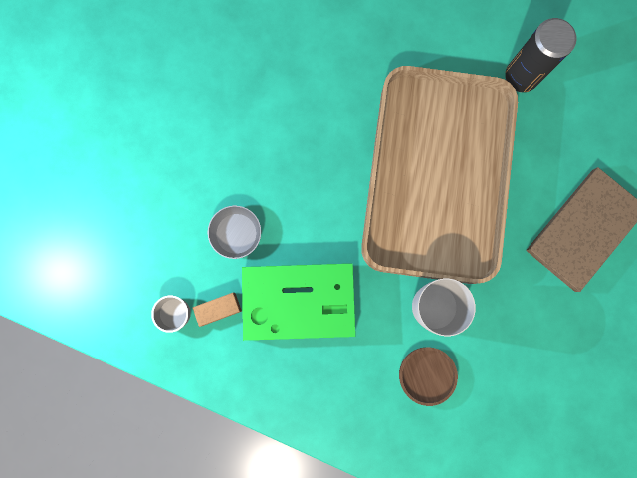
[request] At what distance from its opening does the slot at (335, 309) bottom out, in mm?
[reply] 8
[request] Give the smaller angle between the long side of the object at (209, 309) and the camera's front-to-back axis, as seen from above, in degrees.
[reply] 70
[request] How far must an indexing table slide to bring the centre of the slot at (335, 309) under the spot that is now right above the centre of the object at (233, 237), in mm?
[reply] 179
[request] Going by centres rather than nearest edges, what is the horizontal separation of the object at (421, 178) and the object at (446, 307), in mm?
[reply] 190
